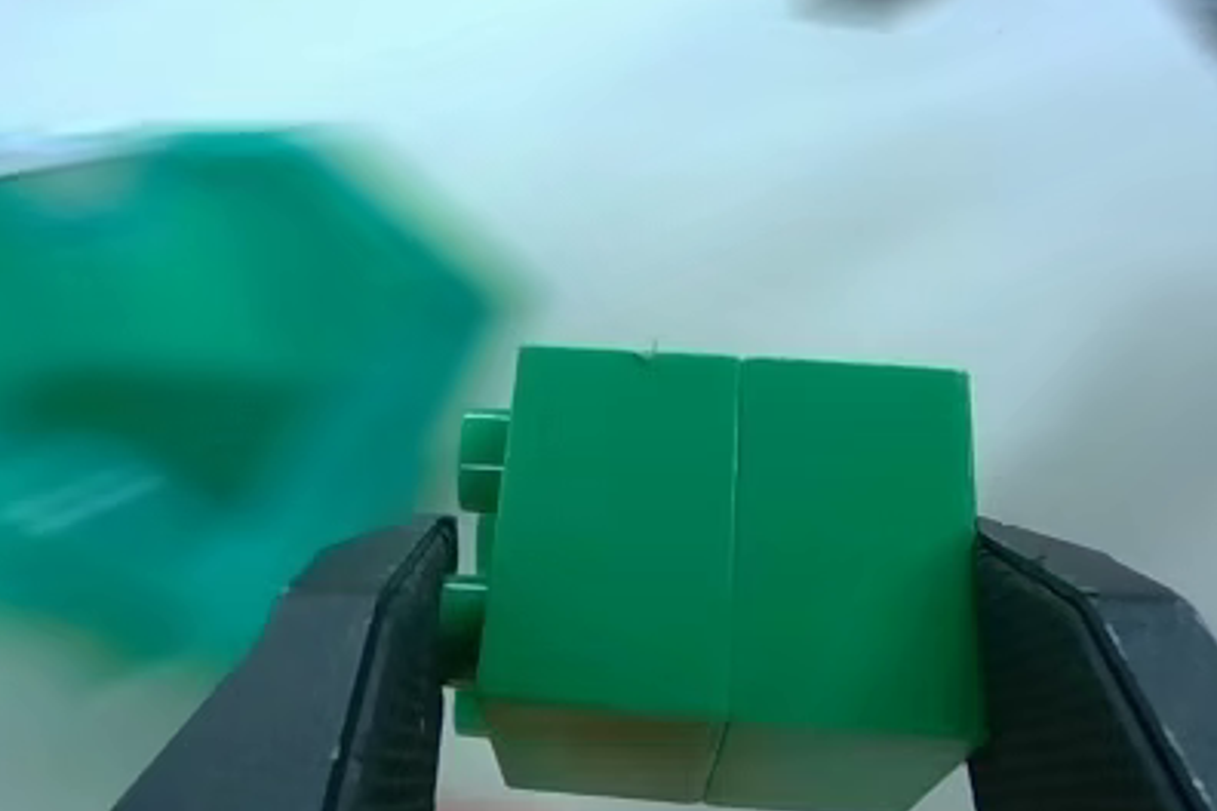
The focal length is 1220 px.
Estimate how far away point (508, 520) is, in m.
0.099
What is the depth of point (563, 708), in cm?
9.2
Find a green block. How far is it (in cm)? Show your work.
Pixel: (858, 708)
Opposite edges: (734, 579), (970, 598)
Apparent size = √((970 - 734)² + (598 - 579)²) = 237 px
Actual size ≈ 1.9 cm
Depth = focal length × actual size / apparent size = 1220 × 1.9 / 237 = 9.8 cm
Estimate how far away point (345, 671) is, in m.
0.072
